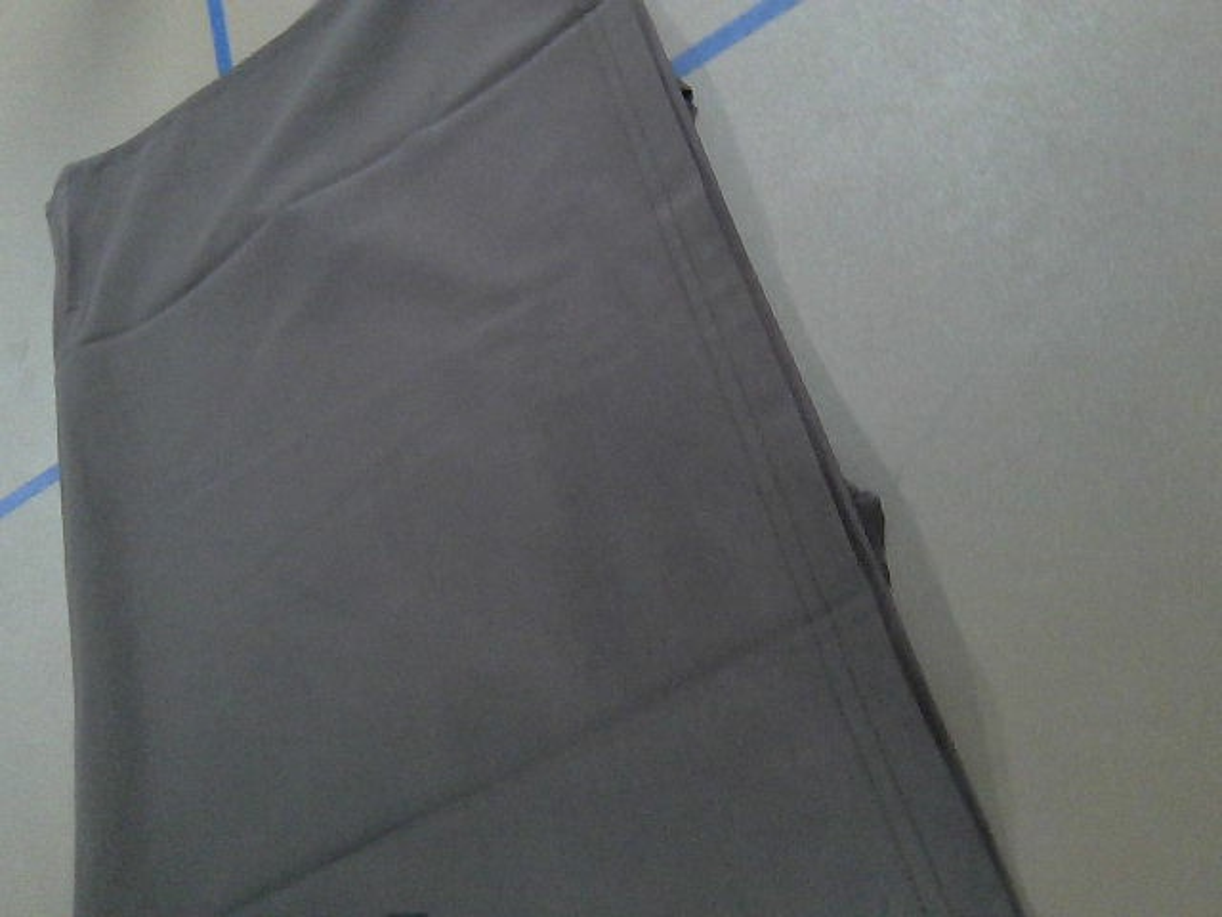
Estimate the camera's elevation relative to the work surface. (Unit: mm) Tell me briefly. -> The camera is at 264 mm.
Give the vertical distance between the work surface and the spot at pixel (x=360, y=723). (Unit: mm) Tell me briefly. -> It's 0 mm up.
